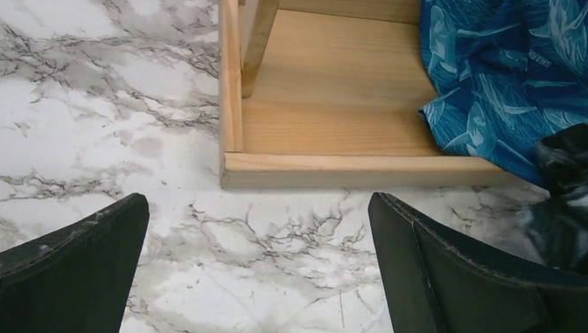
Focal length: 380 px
The distance separating the surface at (558,107) and the surface at (84,58) is roughly 19.3 inches.
As far as I can tell, the surface at (65,15) is 14.9 inches from the camera.
The surface at (66,5) lies at roughly 15.1 inches from the camera.
The surface at (84,58) lies at roughly 14.5 inches from the camera.
The surface at (66,5) and the surface at (567,179) are 20.2 inches apart.
The distance separating the surface at (75,25) and the surface at (397,292) is roughly 16.1 inches.
